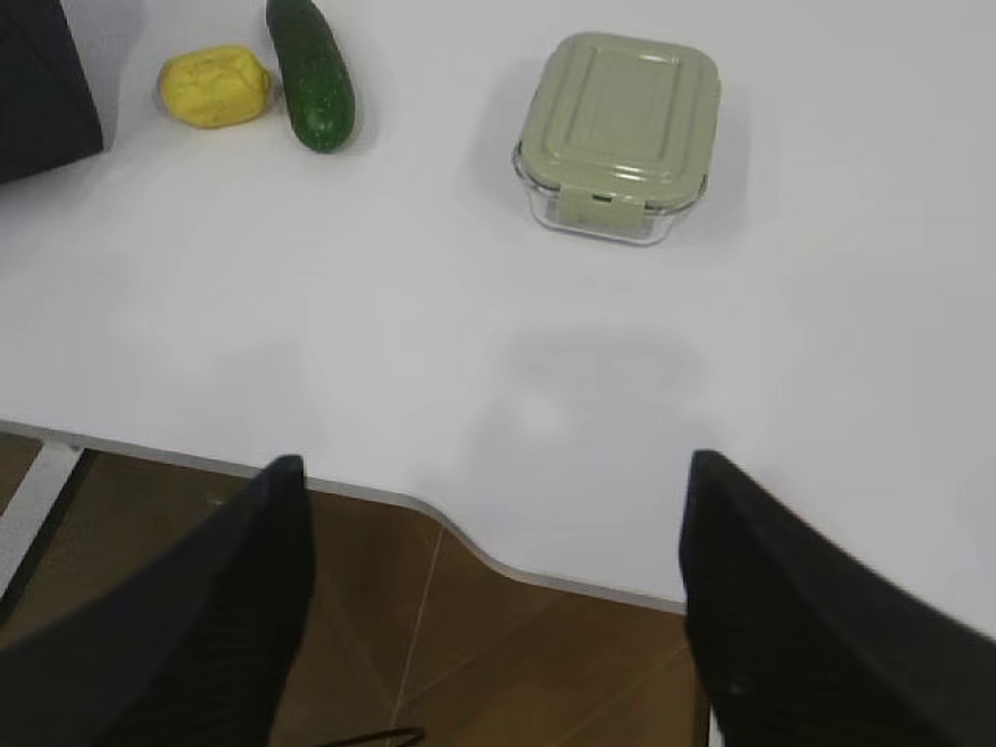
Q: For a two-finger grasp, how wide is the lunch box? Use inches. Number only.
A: 4.2
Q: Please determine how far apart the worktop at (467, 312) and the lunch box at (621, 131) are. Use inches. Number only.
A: 5.2
